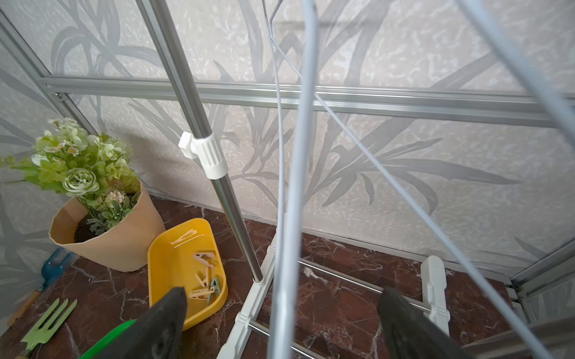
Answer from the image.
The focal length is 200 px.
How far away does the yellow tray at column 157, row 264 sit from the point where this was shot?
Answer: Approximately 52.6 cm
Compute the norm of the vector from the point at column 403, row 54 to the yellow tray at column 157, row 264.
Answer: Approximately 66.4 cm
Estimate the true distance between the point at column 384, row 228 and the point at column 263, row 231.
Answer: Approximately 33.6 cm
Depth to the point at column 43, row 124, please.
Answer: Approximately 54.5 cm
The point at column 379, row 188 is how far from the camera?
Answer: Approximately 45.2 cm
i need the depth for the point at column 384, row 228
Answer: Approximately 52.4 cm
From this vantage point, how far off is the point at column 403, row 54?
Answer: Approximately 28.5 cm
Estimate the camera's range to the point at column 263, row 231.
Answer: Approximately 61.3 cm
